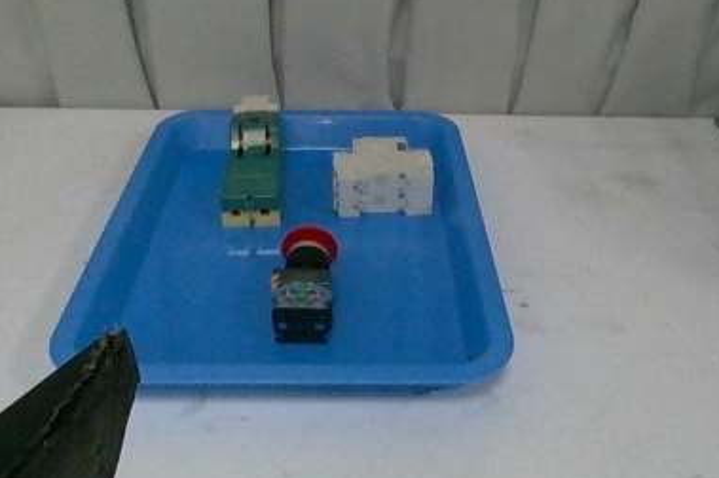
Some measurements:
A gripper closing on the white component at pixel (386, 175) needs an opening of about 7.5cm.
